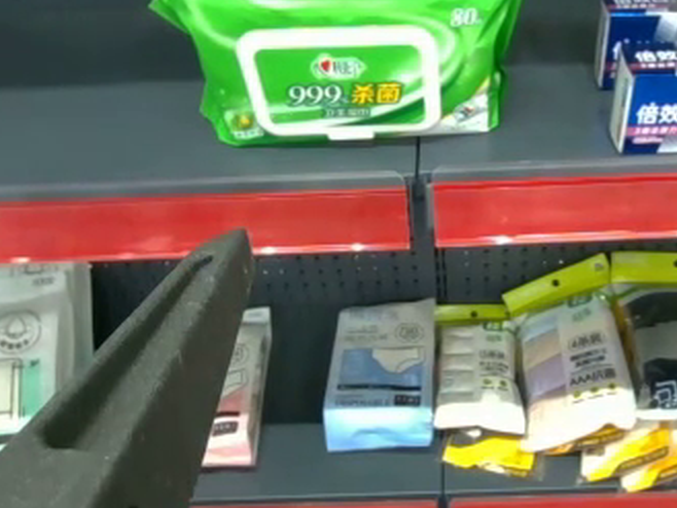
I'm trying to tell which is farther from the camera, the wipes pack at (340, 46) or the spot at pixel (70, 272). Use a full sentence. Of the wipes pack at (340, 46) and the spot at pixel (70, 272), the more distant from the viewpoint is the spot at pixel (70, 272).
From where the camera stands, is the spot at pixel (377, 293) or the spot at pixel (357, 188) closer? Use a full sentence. Of the spot at pixel (377, 293) and the spot at pixel (357, 188), the lower depth value goes to the spot at pixel (357, 188).
